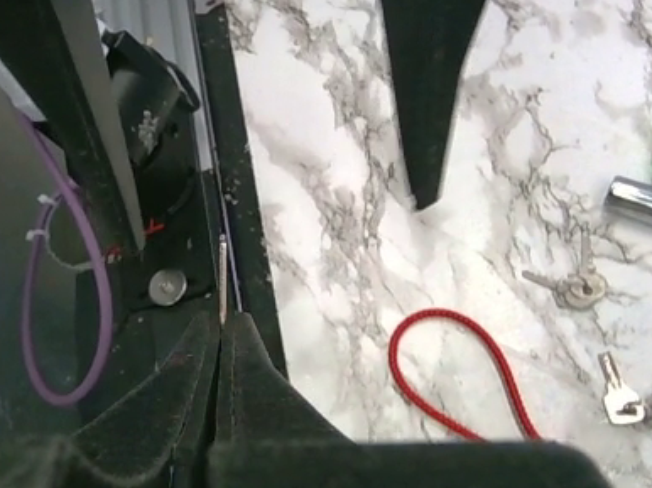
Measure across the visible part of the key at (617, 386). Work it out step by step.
Real size ≈ 3.9 cm
Endpoints: (606, 354), (629, 422)
Size in pixels = √((629 − 606)² + (422 − 354)²) = 72 px
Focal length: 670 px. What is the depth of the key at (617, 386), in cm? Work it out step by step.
Distance = focal length × real size / size in pixels = 670 × 3.9 / 72 = 36.3 cm
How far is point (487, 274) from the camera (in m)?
0.426
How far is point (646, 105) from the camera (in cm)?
44.8
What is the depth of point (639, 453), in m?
0.353
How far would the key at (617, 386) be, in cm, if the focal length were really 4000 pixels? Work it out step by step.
Distance = focal length × real size / size in pixels = 4000 × 3.9 / 72 = 216.7 cm
